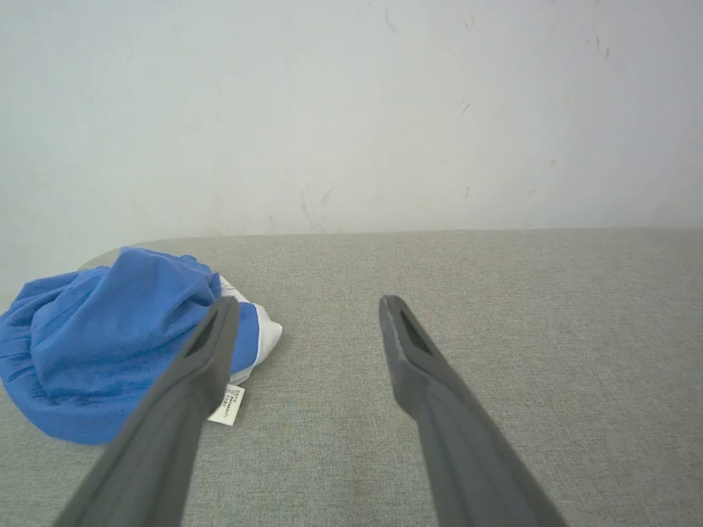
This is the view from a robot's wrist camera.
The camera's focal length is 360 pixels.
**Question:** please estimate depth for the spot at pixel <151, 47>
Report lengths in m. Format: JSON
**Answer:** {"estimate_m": 0.433}

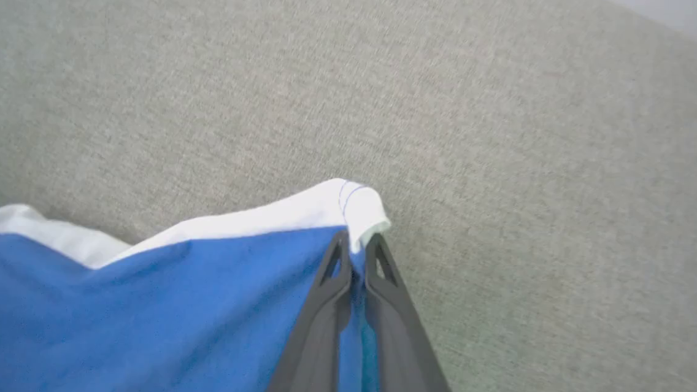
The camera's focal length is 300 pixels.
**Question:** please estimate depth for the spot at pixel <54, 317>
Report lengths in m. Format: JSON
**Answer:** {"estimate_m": 0.116}

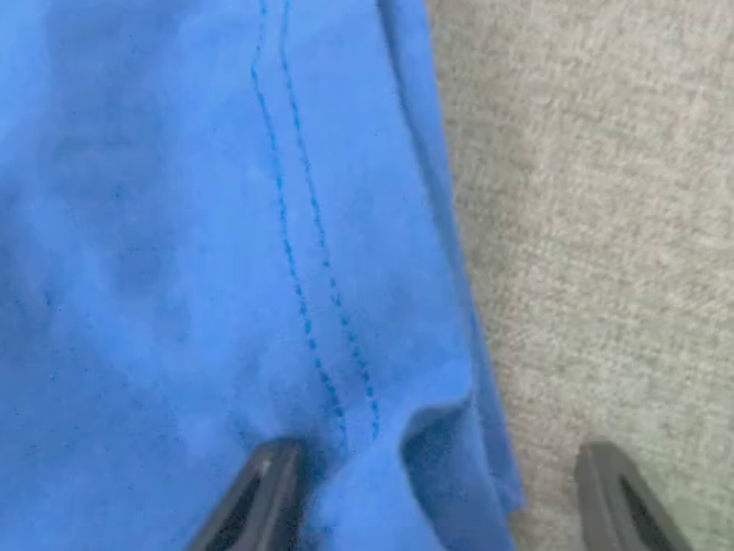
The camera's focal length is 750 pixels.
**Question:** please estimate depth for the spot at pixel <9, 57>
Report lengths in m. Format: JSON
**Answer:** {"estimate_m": 0.111}

